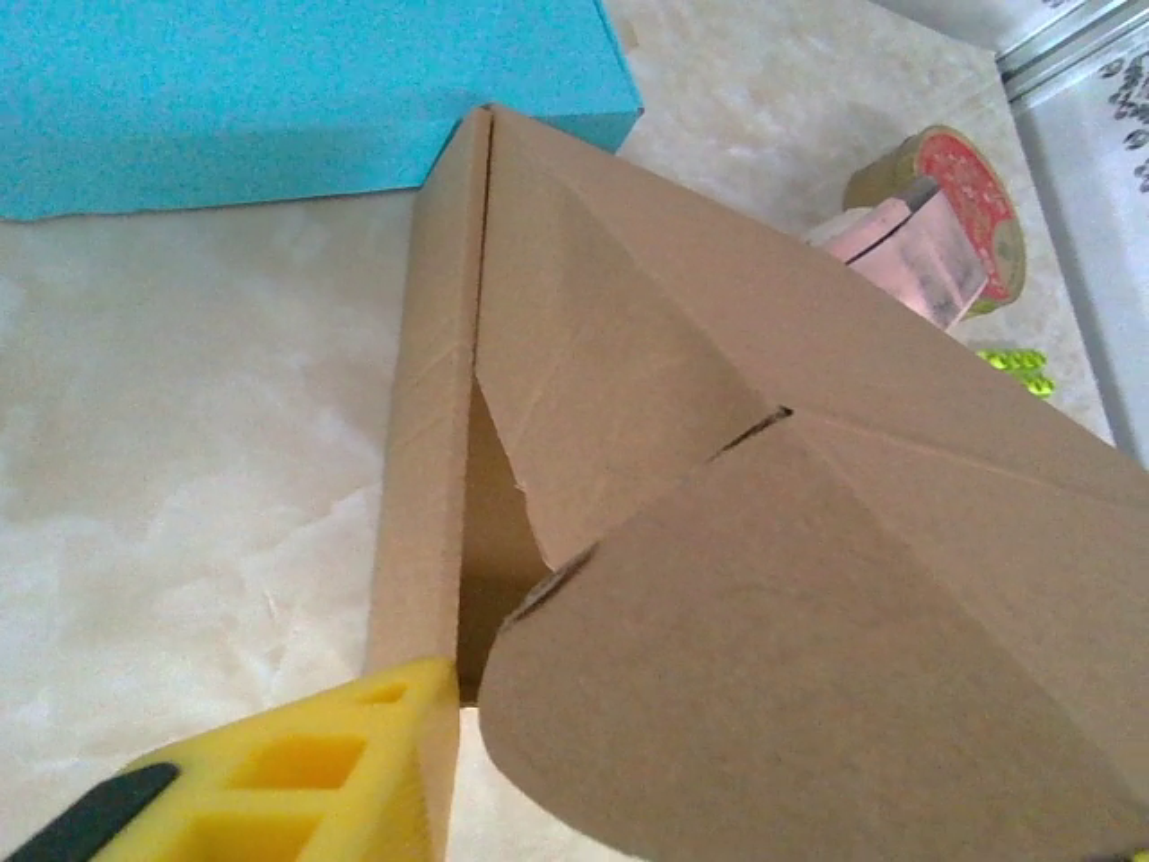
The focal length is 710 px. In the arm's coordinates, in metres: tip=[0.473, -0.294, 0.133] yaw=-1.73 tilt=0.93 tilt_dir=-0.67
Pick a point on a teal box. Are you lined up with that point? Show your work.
Teal box: at (140, 103)
Spot straight below the gripper: (328, 681)
Error right in the picture ≈ -0.067 m
Error up in the picture ≈ 0.127 m
Picture right, in the arm's axes = (cos(yaw), sin(yaw)) = (cos(-1.73), sin(-1.73)) = (-0.159, -0.987)
Picture up, in the arm's axes = (-sin(yaw), cos(yaw)) = (0.987, -0.159)
Move = error right × picture right + error up × picture up = -0.067 × (-0.159, -0.987) + 0.127 × (0.987, -0.159) = (0.136, 0.046) m
Target = tip + move = (0.473, -0.294) + (0.136, 0.046) = (0.609, -0.248) m
Length of the move = √(0.136² + 0.046²) = 0.144 m
Lined up (within 0.02 m)? 0.144 ≥ 0.02, so no
